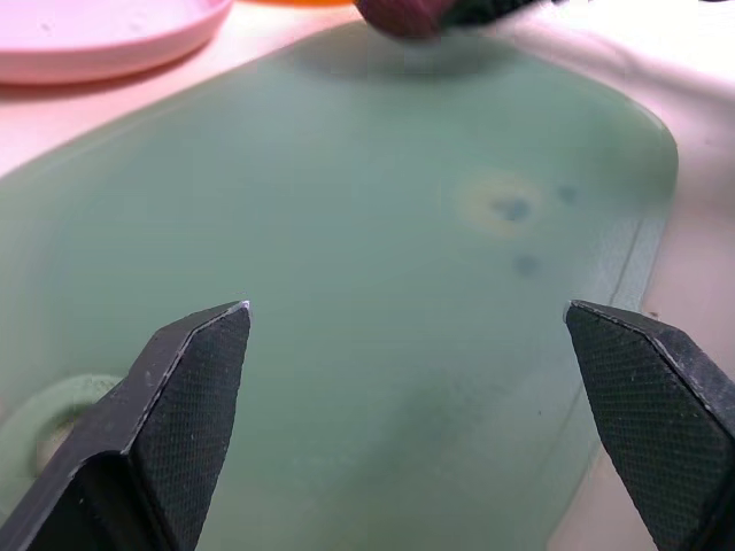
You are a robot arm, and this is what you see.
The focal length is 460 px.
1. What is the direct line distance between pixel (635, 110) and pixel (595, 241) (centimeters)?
13.1 cm
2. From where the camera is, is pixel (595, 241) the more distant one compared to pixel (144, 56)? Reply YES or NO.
NO
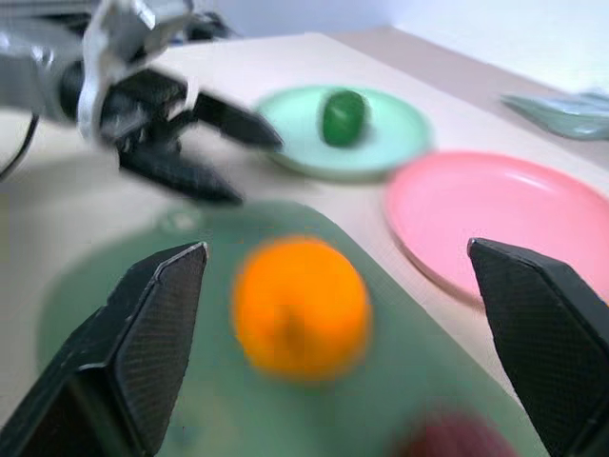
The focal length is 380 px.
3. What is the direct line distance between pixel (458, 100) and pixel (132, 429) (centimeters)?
58.0 cm
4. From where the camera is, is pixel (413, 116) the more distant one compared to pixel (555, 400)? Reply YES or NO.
YES
